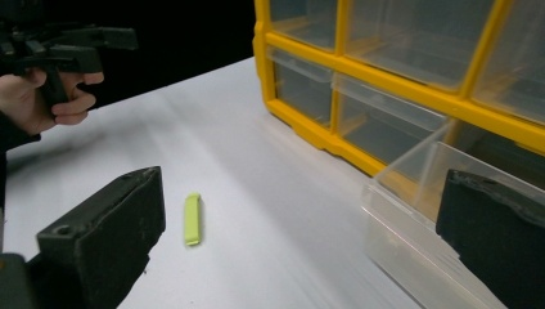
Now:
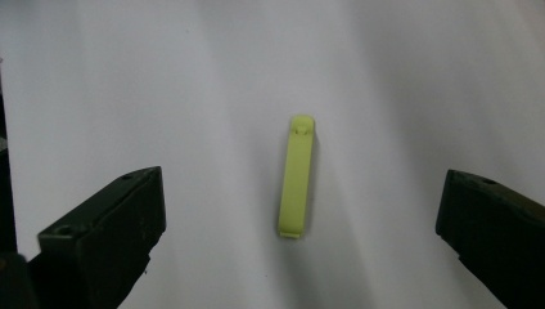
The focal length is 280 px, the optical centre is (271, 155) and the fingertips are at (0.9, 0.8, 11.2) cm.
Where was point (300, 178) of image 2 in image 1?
[193, 214]
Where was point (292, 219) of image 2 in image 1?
[192, 234]
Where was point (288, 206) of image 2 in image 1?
[189, 228]
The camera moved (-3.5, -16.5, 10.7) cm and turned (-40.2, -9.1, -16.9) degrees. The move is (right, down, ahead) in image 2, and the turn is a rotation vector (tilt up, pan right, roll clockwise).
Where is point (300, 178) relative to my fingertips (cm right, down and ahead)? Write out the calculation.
Same point in image 1: (193, 214)
Lens distortion: small
With the camera's turn undone = (193, 214) rotated by (40.2, 9.1, 16.9) degrees = (250, -14)
Parallax in y = -14 - 178 = -192 px
Pixels from centre = -14 - 155 = -169 px
Depth = (focal length · move down - pixels from centre · move ahead) / parallax = (280 · (-16.5) - (-169) · 10.7) / (-192) = (-4620 - (-1808.3)) / (-192) = -2811.7 / (-192) = 14.6 cm
Right of the camera = (x - centre x) · depth / focal length = (300 - 271) · 14.6 / 280 = 1.5 cm
Down from the camera = (y - centre y) · depth / focal length = (178 - 155) · 14.6 / 280 = 1.2 cm
From the fingertips = (right, down, depth) - fingertips = (1.5, 1.2, 14.6) - (0.9, 0.8, 11.2) = (0.6, 0.4, 3.4) cm
Between the fingers? no
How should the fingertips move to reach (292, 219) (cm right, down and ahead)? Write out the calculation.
Same point in image 1: (192, 234)
Lens distortion: small
With the camera's turn undone = (192, 234) rotated by (40.2, 9.1, 16.9) degrees = (246, 9)
Parallax in y = 9 - 219 = -210 px
Pixels from centre = 9 - 155 = -146 px
Depth = (focal length · move down - pixels from centre · move ahead) / parallax = (280 · (-16.5) - (-146) · 10.7) / (-210) = (-4620 - (-1562.2)) / (-210) = -3057.8 / (-210) = 14.6 cm
Right of the camera = (x - centre x) · depth / focal length = (292 - 271) · 14.6 / 280 = 1.1 cm
Down from the camera = (y - centre y) · depth / focal length = (219 - 155) · 14.6 / 280 = 3.3 cm
From the fingertips = (right, down, depth) - fingertips = (1.1, 3.3, 14.6) - (0.9, 0.8, 11.2) = (0.2, 2.5, 3.4) cm
Between the fingers? no
